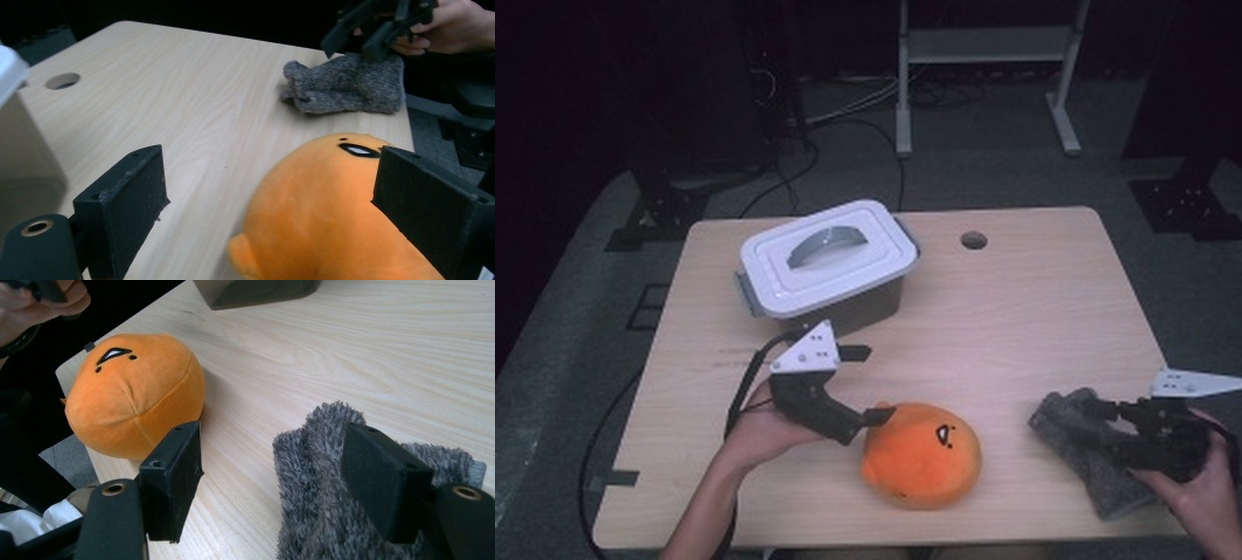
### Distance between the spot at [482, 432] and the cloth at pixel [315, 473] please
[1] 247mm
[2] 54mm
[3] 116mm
3

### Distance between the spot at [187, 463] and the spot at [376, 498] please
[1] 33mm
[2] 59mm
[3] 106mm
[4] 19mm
2

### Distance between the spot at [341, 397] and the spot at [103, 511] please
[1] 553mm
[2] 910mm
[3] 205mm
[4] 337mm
3

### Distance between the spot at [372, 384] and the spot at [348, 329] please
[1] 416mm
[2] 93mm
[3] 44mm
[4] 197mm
2

